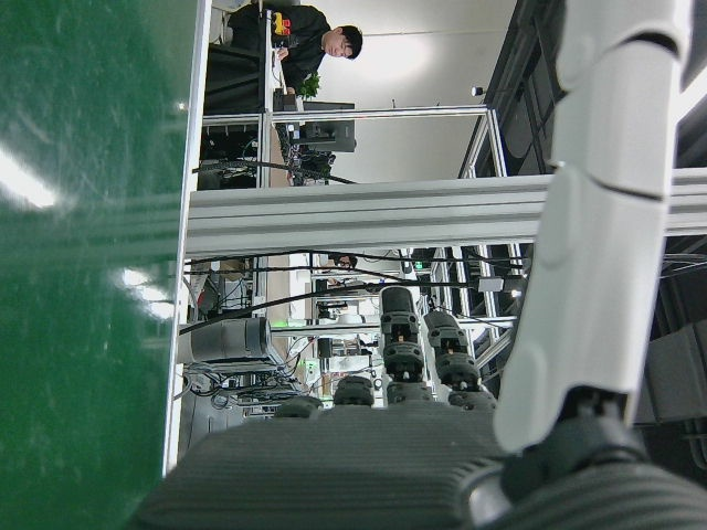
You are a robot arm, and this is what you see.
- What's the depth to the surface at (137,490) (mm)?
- Estimated at 254 mm.
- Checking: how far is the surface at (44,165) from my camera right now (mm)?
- It's roughly 183 mm from the lens.
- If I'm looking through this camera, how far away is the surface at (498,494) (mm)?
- 71 mm from the camera.
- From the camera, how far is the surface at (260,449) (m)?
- The depth is 0.086 m.
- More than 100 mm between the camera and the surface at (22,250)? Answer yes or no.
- Yes
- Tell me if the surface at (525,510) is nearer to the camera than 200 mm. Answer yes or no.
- Yes
